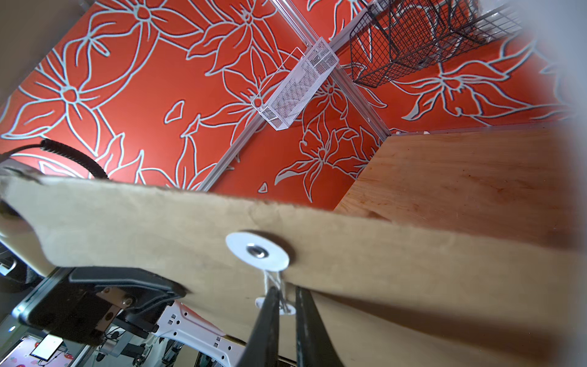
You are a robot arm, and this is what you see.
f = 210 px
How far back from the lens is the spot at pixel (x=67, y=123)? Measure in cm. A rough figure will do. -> Approximately 57 centimetres.
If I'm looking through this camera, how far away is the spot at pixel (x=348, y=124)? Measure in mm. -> 826 millimetres.
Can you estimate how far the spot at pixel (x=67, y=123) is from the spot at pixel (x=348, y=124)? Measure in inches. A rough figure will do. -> It's about 35 inches.
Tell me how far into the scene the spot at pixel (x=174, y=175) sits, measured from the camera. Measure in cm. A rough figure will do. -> Looks like 66 centimetres.
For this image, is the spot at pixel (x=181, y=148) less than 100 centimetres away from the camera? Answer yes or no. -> Yes.
